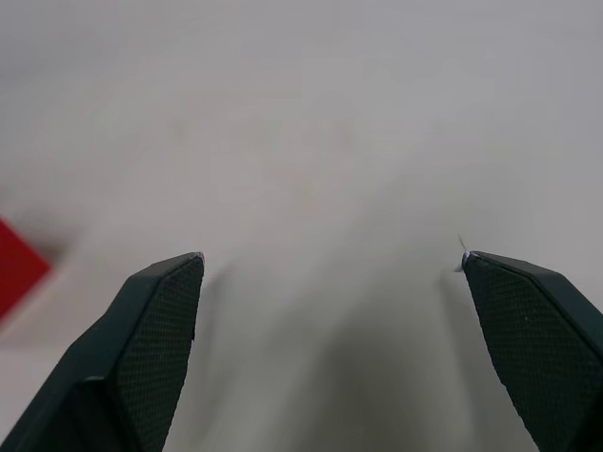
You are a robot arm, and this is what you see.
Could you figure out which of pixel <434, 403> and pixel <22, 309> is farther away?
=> pixel <22, 309>
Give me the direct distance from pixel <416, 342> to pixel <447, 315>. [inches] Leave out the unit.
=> 0.5
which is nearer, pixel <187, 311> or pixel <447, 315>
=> pixel <187, 311>
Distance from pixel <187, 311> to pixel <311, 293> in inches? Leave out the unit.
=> 1.6
